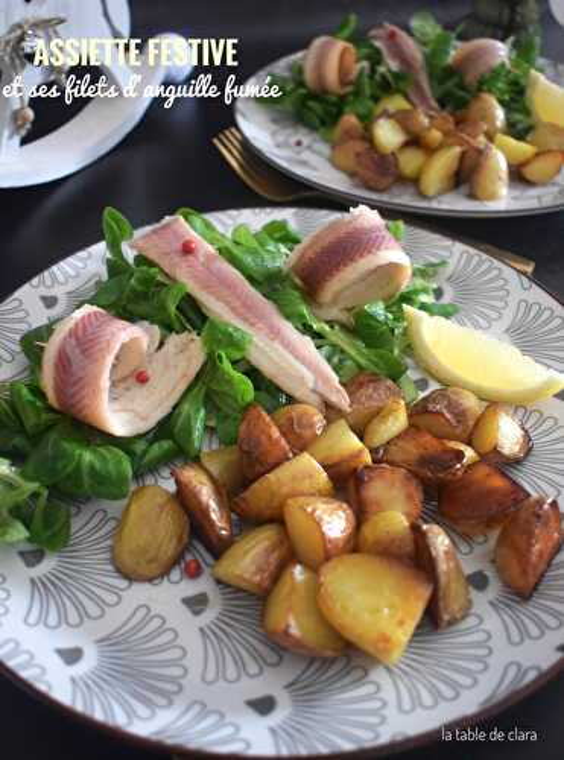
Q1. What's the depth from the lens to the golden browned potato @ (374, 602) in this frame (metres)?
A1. Maybe 0.487 metres.

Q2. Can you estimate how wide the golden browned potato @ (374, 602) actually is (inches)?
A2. 1.5 inches, roughly.

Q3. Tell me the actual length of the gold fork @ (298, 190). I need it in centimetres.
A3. It measures roughly 19.0 centimetres.

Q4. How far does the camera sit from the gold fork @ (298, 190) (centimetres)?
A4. About 75.8 centimetres.

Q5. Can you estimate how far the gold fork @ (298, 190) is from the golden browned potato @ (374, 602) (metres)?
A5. ~0.326 metres

